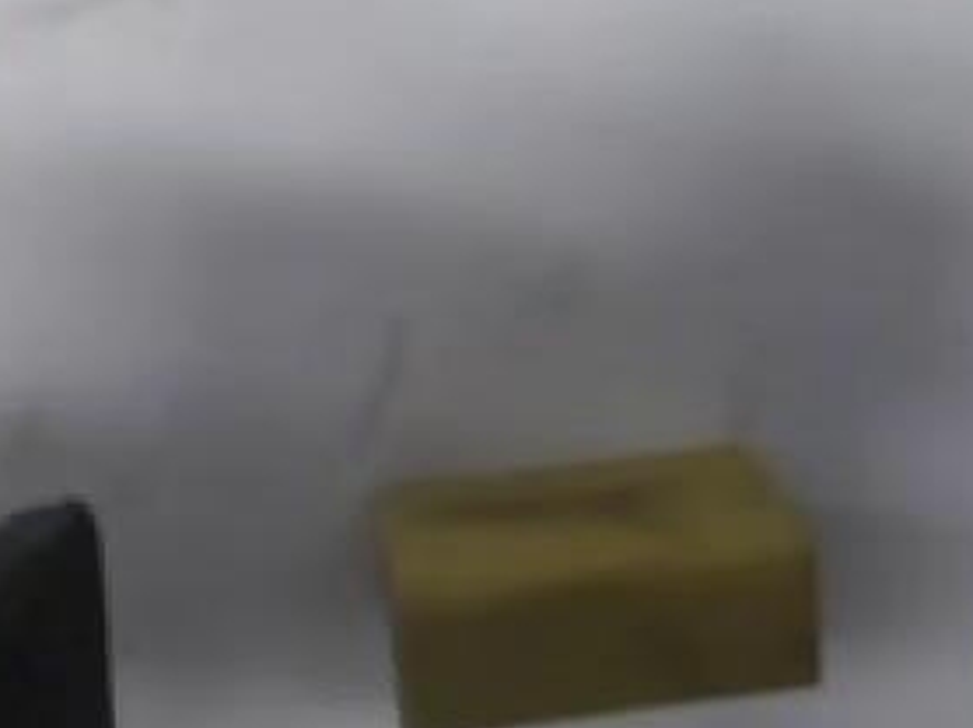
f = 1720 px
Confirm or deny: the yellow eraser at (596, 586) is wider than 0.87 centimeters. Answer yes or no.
yes
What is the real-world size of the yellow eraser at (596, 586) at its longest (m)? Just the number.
0.032
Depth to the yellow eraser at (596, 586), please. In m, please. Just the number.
0.131
